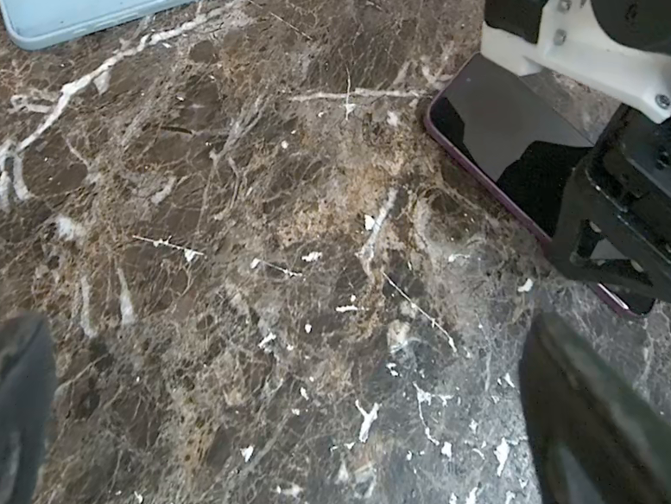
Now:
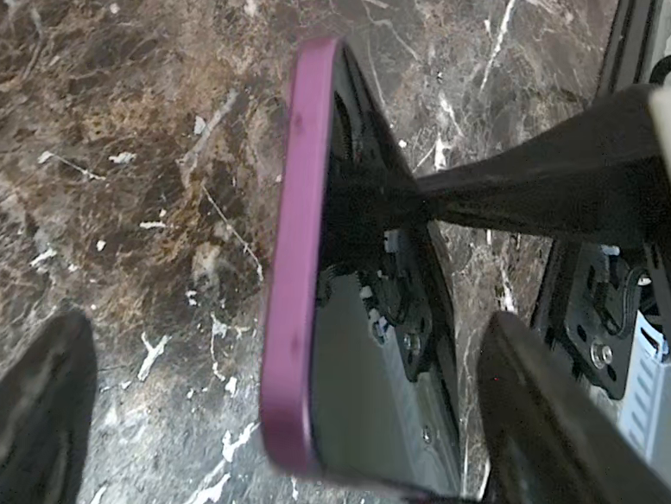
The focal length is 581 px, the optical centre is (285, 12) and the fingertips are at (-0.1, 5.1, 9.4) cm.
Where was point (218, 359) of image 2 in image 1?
[428, 424]
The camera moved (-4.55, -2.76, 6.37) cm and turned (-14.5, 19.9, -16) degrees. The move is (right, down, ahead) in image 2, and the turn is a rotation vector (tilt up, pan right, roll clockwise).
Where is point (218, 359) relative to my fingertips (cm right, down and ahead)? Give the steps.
Match in image 1: (428, 424)
Lens distortion: small
Corrected for the turn = (428, 424) rotated by (14.5, -19.9, 16) degrees = (134, 229)
Parallax in y = 229 - 359 = -130 px
Pixels from centre = 229 - 12 = 217 px
Depth = (focal length × move down - pixels from centre × move ahead) / parallax = (581 × (-2.76) - 217 × 6.37) / (-130) = (-1603.56 - 1382.29) / (-130) = -2985.85 / (-130) = 23.0 cm
Right of the camera ≈ -2.7 cm
Down from the camera ≈ 12.9 cm
From the fingertips = (right, down, depth) - fingertips = (-2.7, 12.9, 23.0) - (-0.1, 5.1, 9.4) = (-2.6, 7.8, 13.6) cm
Between the fingers? no
